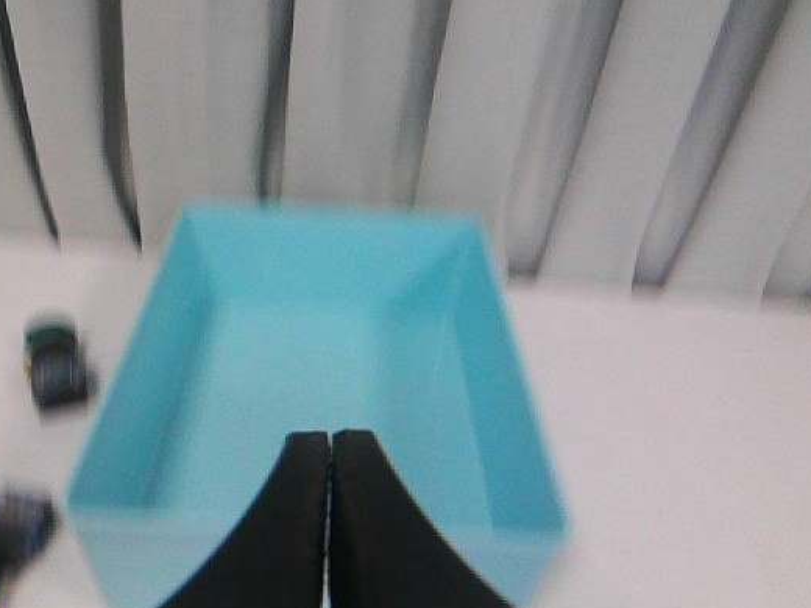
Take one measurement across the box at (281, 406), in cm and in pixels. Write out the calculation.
Physical size: about 23.8 cm
Edge pixels: (101, 411), (531, 401)
Size in the image = sqrt((531 - 101)^2 + (411 - 401)^2) = 430 px
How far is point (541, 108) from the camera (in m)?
0.609
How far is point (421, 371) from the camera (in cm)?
59.7
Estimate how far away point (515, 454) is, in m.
0.444
